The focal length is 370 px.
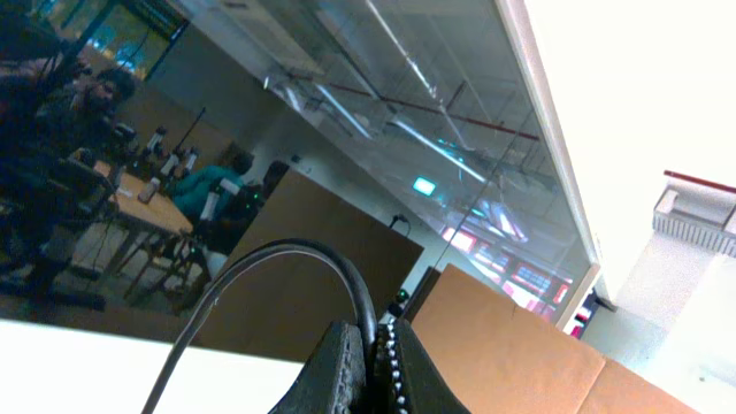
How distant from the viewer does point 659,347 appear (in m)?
2.648

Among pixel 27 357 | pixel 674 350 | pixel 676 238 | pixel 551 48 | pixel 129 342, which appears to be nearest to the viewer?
pixel 27 357

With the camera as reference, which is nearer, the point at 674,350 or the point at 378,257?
the point at 378,257

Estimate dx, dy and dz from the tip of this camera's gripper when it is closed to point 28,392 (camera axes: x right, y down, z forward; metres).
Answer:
(-0.414, 0.191, 0.354)

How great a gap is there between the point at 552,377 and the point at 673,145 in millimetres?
2164

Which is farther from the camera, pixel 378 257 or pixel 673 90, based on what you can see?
pixel 673 90

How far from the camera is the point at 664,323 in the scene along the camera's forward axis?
2.689 metres

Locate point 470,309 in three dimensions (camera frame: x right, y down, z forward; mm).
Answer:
(246, 252, 916)

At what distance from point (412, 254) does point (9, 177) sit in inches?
35.37

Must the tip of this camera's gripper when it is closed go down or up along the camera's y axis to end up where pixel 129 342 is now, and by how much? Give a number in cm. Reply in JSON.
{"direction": "down", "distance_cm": 16.9}

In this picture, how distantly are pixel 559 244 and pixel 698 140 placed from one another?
3.144 ft

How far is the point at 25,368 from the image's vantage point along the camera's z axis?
0.450m

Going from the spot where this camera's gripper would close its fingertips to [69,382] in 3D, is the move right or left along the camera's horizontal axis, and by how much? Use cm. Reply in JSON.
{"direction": "left", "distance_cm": 39.2}

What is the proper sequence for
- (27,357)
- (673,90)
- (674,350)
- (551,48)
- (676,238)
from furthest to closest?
(676,238) > (674,350) > (673,90) > (551,48) > (27,357)

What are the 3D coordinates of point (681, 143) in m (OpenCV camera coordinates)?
(1.867, -0.385, 2.219)

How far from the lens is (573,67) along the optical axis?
3.475ft

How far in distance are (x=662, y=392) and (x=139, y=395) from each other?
88.8 centimetres

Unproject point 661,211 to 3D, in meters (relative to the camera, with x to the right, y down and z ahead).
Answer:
(2.134, 0.028, 2.709)

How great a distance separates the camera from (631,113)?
1.521 m

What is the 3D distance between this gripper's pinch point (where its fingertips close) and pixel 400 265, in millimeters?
1025

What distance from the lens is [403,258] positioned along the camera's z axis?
1.108 m

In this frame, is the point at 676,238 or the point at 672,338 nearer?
the point at 672,338

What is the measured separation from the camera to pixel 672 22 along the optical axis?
4.587 ft

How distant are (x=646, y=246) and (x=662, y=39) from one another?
81.18 inches

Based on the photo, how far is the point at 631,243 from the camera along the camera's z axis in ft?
8.432

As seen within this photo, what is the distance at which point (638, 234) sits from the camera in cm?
262.8

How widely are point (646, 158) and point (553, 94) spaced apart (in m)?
1.299
